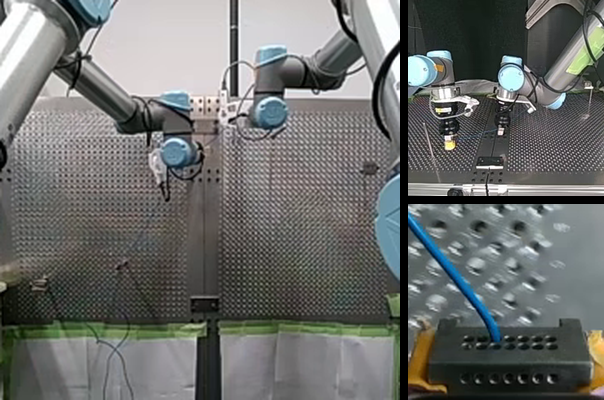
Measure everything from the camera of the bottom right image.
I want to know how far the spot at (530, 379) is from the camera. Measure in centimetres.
11.2 centimetres.
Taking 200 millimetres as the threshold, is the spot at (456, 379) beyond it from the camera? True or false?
False
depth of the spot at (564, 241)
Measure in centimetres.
Somewhere near 23.3 centimetres.
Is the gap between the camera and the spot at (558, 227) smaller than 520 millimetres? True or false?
True
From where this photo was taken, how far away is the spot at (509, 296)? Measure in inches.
The spot at (509, 296) sits about 9.4 inches away.
